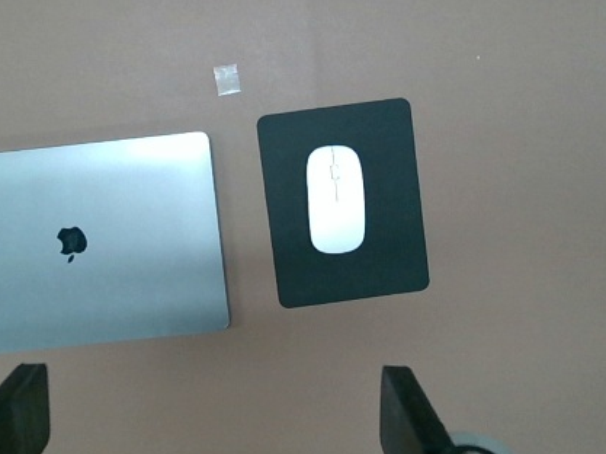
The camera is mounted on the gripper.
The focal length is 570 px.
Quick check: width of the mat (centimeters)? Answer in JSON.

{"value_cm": 16}

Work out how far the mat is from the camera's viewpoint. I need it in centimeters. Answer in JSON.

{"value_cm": 60}

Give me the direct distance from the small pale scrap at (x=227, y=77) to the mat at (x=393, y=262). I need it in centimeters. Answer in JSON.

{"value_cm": 26}

